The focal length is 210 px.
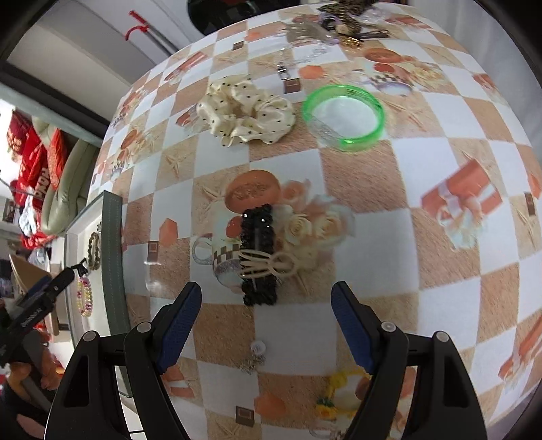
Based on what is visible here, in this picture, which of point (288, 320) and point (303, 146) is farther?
point (303, 146)

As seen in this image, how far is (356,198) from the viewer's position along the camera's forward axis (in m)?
0.151

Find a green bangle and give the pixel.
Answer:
(344, 116)

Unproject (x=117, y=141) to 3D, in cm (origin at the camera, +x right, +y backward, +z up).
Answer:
(-30.5, -32.0, 18.4)

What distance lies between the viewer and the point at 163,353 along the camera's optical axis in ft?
0.198

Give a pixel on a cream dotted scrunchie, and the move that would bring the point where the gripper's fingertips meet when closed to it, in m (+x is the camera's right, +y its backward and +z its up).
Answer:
[245, 108], offset (-0.020, -0.043, 0.152)

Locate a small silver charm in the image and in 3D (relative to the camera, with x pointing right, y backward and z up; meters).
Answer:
[254, 358], at (-0.009, -0.154, -0.109)

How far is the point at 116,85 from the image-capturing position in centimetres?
55.3

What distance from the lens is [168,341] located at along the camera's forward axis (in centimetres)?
6.6

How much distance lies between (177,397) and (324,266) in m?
0.227

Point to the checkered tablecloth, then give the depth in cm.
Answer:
(372, 237), 14.2 cm

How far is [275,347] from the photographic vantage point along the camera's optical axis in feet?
0.494

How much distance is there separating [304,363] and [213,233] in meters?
0.139

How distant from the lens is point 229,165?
198 mm

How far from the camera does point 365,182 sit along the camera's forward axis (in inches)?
5.91

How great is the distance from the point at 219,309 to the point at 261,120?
175 mm

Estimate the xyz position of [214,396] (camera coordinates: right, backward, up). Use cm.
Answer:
(-5.2, -15.8, -16.8)

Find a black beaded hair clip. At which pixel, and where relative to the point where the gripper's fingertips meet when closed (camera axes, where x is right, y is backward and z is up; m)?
(258, 254), offset (-0.006, -0.022, 0.020)

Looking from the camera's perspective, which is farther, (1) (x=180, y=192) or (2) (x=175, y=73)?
(2) (x=175, y=73)

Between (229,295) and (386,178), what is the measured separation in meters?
0.165

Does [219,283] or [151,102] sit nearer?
[219,283]

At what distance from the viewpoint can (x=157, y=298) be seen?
203 mm
